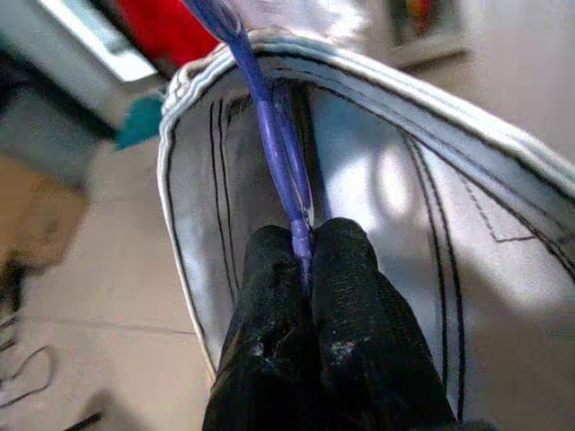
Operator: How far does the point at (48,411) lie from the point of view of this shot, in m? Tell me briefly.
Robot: Looks like 0.86 meters.
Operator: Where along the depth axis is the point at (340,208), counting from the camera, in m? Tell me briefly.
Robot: Somewhere near 0.14 meters.
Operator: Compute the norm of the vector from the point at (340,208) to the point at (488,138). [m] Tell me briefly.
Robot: About 0.07 meters.
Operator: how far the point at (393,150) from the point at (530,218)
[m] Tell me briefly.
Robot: That's roughly 0.05 meters.
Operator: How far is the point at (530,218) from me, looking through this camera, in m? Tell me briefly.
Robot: Roughly 0.08 meters from the viewpoint.
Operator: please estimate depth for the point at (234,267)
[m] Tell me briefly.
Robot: Around 0.15 meters.
